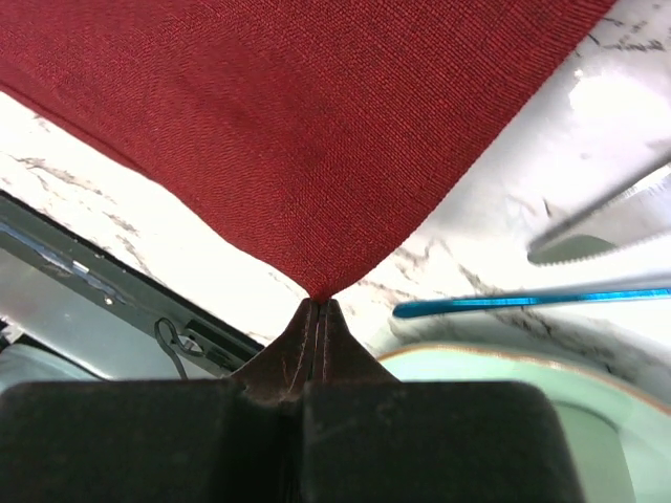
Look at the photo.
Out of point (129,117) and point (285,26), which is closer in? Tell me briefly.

Point (285,26) is nearer.

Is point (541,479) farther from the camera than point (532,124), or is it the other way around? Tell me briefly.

It's point (532,124).

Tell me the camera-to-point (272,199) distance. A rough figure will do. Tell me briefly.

It's roughly 7 inches from the lens.

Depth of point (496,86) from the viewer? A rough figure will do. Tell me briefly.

Close to 4 inches.

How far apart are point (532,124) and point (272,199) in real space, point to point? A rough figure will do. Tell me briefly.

That's roughly 4 inches.

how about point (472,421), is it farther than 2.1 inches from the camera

No

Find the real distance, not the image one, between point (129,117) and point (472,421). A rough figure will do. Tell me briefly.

Around 8 inches, point to point.

